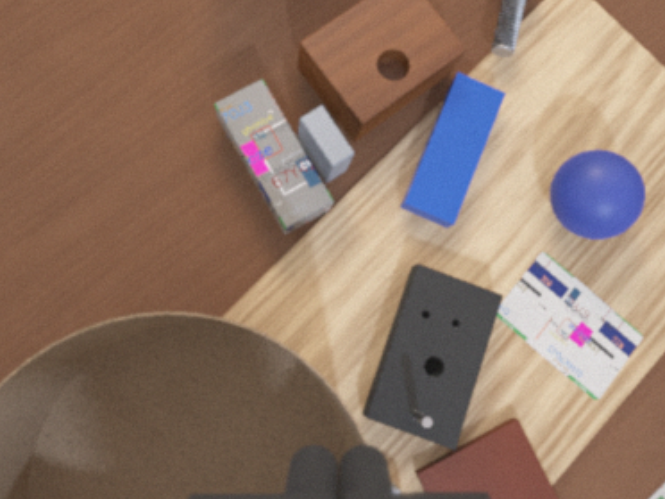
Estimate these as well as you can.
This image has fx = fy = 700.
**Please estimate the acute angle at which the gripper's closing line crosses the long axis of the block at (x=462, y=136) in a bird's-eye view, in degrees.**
Approx. 67 degrees

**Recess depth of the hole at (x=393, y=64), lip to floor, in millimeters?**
Approx. 15 mm

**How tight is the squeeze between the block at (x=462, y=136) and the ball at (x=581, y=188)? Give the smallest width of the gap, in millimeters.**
Approx. 47 mm

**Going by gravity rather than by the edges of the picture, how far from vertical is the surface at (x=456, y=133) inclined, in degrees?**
Approx. 90 degrees

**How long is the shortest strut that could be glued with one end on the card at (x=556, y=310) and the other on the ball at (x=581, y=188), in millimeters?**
Approx. 21 mm

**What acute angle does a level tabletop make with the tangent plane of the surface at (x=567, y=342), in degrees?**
Approx. 0 degrees

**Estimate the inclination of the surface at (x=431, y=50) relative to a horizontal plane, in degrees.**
Approx. 0 degrees

